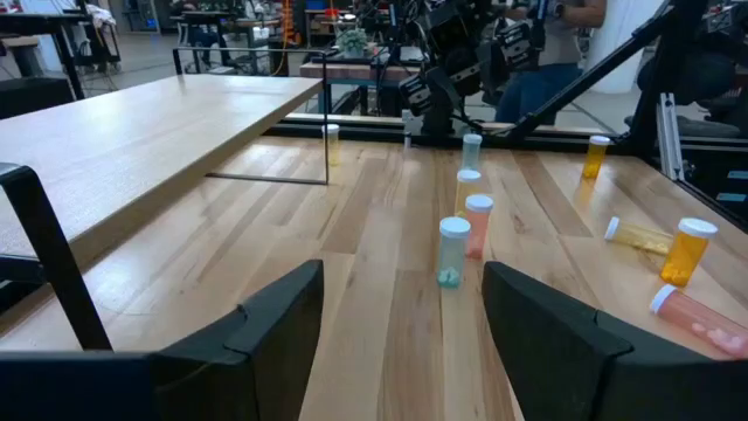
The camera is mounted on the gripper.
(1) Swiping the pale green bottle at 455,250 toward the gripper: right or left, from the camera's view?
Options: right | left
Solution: left
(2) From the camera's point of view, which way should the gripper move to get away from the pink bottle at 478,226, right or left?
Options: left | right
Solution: left
